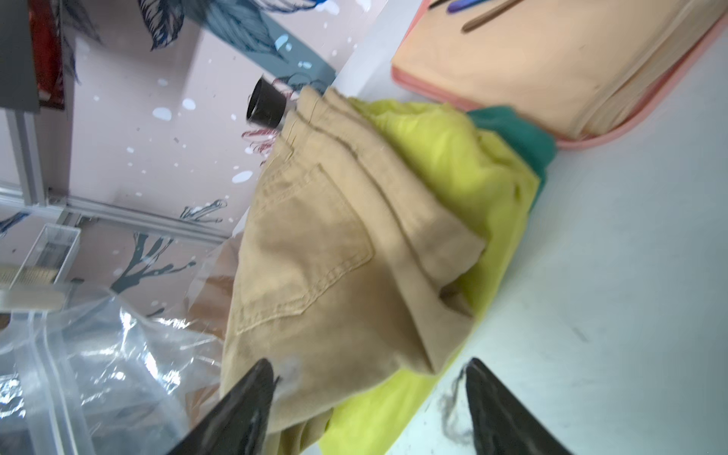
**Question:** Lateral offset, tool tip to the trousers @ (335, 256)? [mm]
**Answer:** 21 millimeters left

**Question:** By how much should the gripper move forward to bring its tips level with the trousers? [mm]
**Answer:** 82 millimeters

